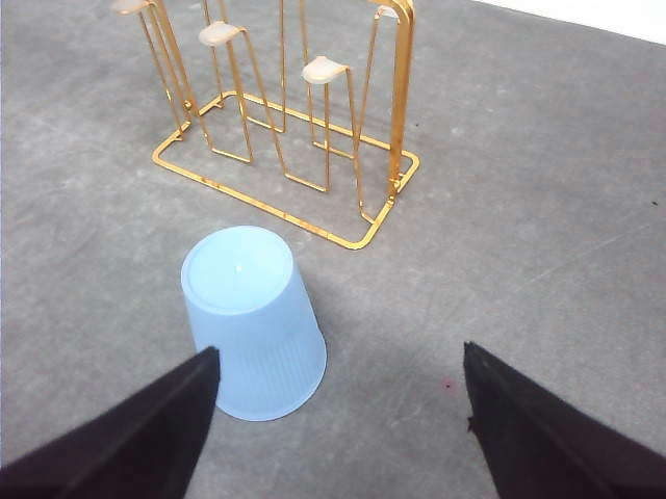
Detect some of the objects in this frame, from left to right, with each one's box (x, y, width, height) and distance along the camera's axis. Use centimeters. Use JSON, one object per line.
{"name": "gold wire cup rack", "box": [110, 0, 309, 250], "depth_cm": 37.1}
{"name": "light blue cup", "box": [181, 226, 146, 195], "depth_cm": 22.9}

